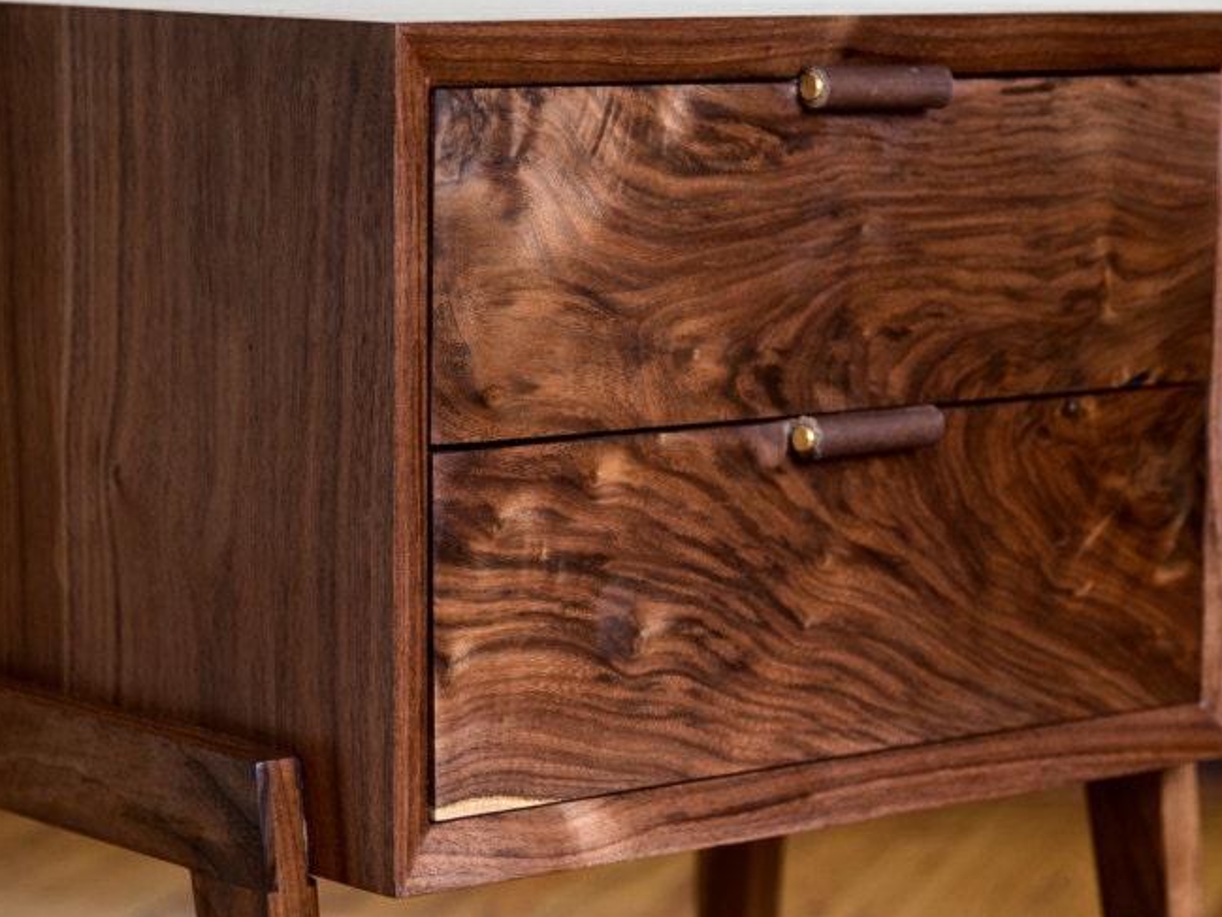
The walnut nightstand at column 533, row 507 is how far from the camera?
about 1.88 meters
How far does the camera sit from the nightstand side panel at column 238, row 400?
about 1.89 meters
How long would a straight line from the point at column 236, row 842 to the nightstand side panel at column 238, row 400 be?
about 0.18 meters
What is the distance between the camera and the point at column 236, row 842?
about 1.90 meters
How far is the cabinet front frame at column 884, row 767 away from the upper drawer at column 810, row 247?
about 0.23 meters
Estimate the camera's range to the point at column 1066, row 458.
about 2.06 meters
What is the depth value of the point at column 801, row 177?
about 1.93 meters
